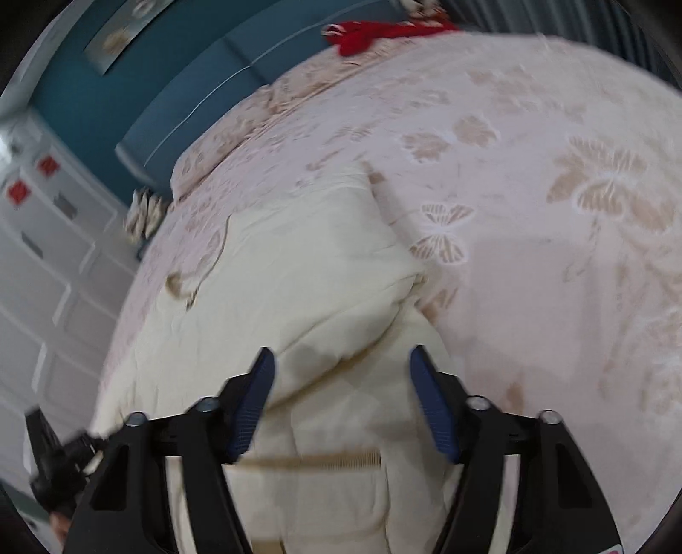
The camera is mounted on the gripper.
In camera coordinates, the spot at pixel 527,338 has a depth of 12.0 centimeters.
A string stretched from the spot at pixel 342,328 to the spot at pixel 369,121 would measure 39.9 centimeters.
A string stretched from the spot at pixel 324,313 to the spot at pixel 347,194 would measure 12.6 centimeters.
Taking depth into account, the spot at pixel 527,338 and the spot at pixel 364,346 are 9.5 centimeters apart.
The depth of the spot at pixel 324,313 is 16.2 centimeters.
The depth of the spot at pixel 342,328 is 15.1 centimeters.
